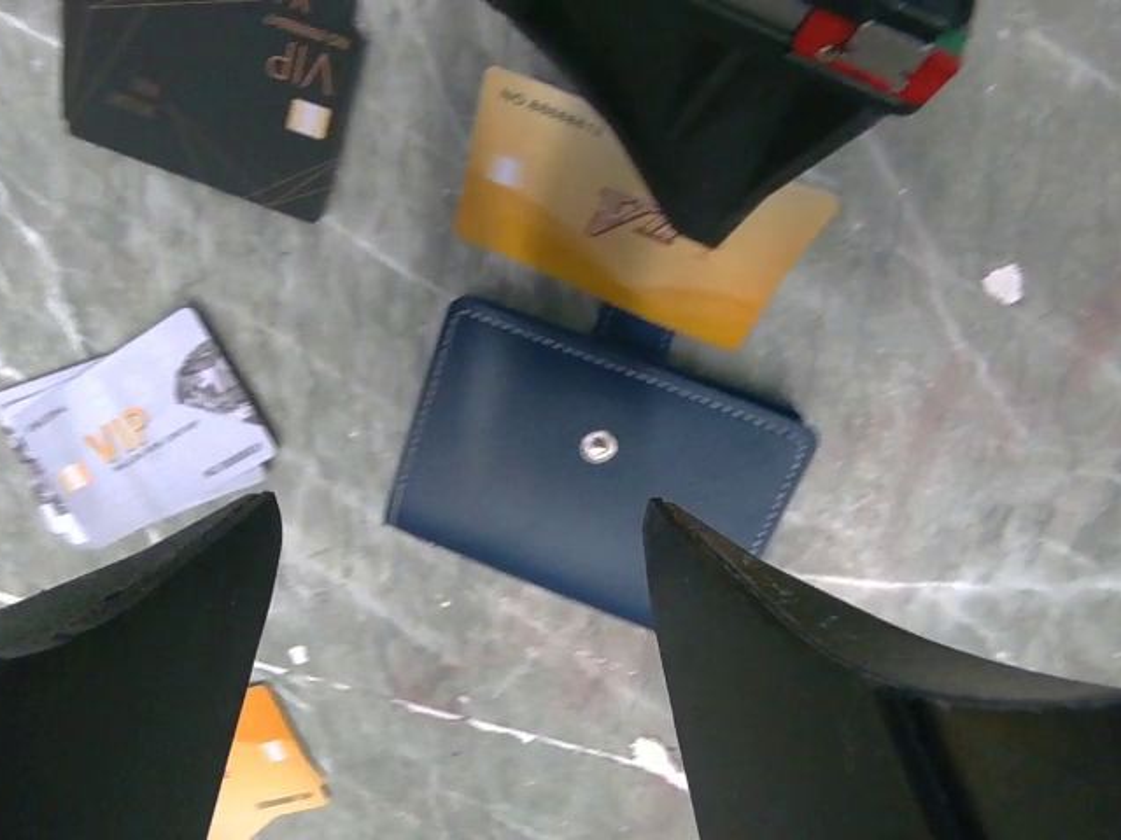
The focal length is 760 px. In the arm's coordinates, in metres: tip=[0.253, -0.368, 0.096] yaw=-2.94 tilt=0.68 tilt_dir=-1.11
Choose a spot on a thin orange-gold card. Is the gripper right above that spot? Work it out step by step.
Thin orange-gold card: at (561, 210)
Where the gripper would land: (518, 433)
Error right in the image ≈ 0.009 m
Error up in the image ≈ 0.060 m
Image right, in the arm's axes = (cos(yaw), sin(yaw)) = (cos(-2.94), sin(-2.94)) = (-0.980, -0.200)
Image up, in the arm's axes = (-sin(yaw), cos(yaw)) = (0.200, -0.980)
Move = error right × image right + error up × image up = 0.009 × (-0.980, -0.200) + 0.060 × (0.200, -0.980) = (0.003, -0.061) m
New position = tip + move = (0.253, -0.368) + (0.003, -0.061) = (0.256, -0.429) m
Distance to move = √(0.003² + (-0.061)²) = 0.061 m
Lined up (within 0.02 m)? 0.061 ≥ 0.02, so no
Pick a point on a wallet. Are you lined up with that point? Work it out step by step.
Wallet: at (561, 429)
Where the gripper would land: (518, 433)
Error right in the image ≈ 0.012 m
Error up in the image ≈ 0.003 m
Image right, in the arm's axes = (cos(yaw), sin(yaw)) = (cos(-2.94), sin(-2.94)) = (-0.980, -0.200)
Image up, in the arm's axes = (-sin(yaw), cos(yaw)) = (0.200, -0.980)
Move = error right × image right + error up × image up = 0.012 × (-0.980, -0.200) + 0.003 × (0.200, -0.980) = (-0.011, -0.005) m
New position = tip + move = (0.253, -0.368) + (-0.011, -0.005) = (0.242, -0.373) m
Distance to move = √((-0.011)² + (-0.005)²) = 0.012 m
Lined up (within 0.02 m)? 0.012 < 0.02, so yes
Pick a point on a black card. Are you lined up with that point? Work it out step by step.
Black card: at (211, 86)
Where the gripper would land: (518, 433)
Error right in the image ≈ -0.094 m
Error up in the image ≈ 0.096 m
Image right, in the arm's axes = (cos(yaw), sin(yaw)) = (cos(-2.94), sin(-2.94)) = (-0.980, -0.200)
Image up, in the arm's axes = (-sin(yaw), cos(yaw)) = (0.200, -0.980)
Move = error right × image right + error up × image up = -0.094 × (-0.980, -0.200) + 0.096 × (0.200, -0.980) = (0.111, -0.075) m
New position = tip + move = (0.253, -0.368) + (0.111, -0.075) = (0.364, -0.443) m
Distance to move = √(0.111² + (-0.075)²) = 0.134 m
Lined up (within 0.02 m)? 0.134 ≥ 0.02, so no
